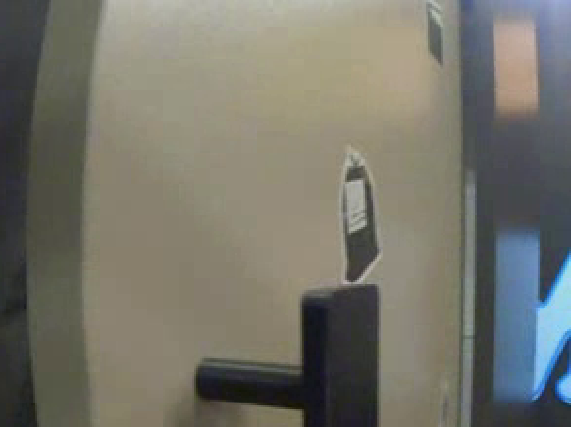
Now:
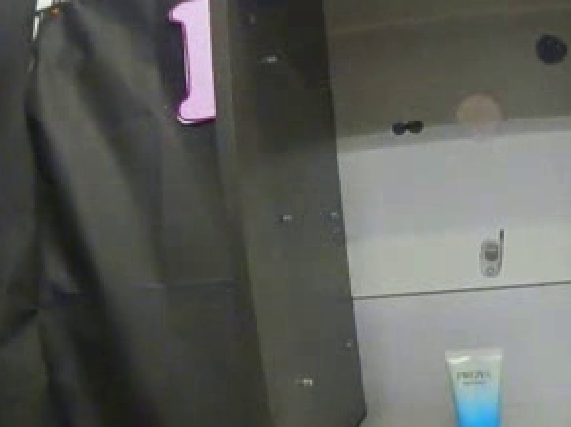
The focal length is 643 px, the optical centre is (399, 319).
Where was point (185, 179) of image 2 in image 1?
hidden
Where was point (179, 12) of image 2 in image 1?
hidden
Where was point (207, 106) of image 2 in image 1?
hidden
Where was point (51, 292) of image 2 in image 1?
hidden
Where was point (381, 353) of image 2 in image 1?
hidden
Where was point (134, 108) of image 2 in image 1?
hidden
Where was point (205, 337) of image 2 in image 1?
hidden
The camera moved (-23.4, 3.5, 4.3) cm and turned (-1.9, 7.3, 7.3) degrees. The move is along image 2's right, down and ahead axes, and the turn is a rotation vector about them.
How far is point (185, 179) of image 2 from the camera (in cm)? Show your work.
Same point in image 1: hidden, so can't triangulate
Depth ≈ 106.8 cm
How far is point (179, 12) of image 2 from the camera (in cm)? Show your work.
Same point in image 1: hidden, so can't triangulate
Depth ≈ 109.6 cm
